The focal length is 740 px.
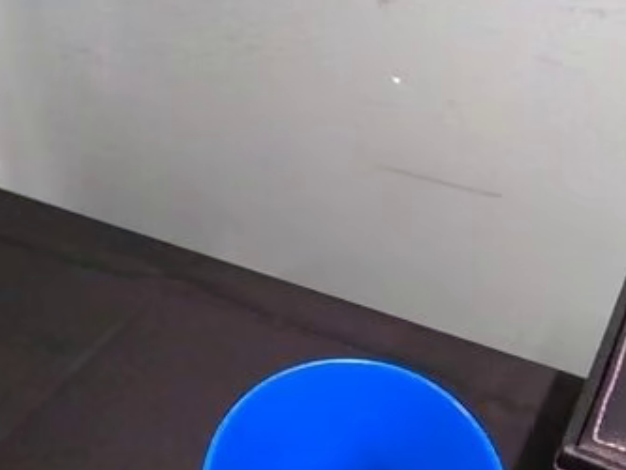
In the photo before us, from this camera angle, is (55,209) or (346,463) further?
(55,209)

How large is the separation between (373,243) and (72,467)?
1.539ft

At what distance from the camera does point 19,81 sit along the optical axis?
3.038 ft

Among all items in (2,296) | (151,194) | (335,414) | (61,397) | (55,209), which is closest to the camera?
(335,414)

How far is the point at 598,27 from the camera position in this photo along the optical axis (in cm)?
57.5

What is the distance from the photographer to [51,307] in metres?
0.468

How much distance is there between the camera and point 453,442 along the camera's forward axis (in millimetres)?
159

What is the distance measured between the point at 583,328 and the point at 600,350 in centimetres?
43.2

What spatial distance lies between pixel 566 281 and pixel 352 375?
1.882 ft

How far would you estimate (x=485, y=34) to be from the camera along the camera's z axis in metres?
0.620

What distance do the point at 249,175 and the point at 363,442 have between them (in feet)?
2.177

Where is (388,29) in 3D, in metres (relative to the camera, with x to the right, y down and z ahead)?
(0.065, -0.178, 0.659)

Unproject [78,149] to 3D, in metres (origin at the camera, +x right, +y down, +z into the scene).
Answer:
(-0.295, -0.107, 0.934)

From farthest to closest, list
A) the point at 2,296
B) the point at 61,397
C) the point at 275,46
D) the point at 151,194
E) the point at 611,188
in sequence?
the point at 151,194, the point at 275,46, the point at 611,188, the point at 2,296, the point at 61,397

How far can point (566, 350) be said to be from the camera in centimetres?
72.6

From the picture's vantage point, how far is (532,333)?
73.8 centimetres

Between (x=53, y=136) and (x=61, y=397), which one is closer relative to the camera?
(x=61, y=397)

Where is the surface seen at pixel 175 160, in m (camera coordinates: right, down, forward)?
(-0.159, -0.085, 0.861)

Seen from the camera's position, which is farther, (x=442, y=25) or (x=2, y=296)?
(x=442, y=25)

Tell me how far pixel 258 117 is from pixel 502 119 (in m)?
0.254

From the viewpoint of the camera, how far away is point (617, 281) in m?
0.666

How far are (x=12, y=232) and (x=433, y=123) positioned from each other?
0.371 m

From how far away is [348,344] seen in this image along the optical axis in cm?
44.1
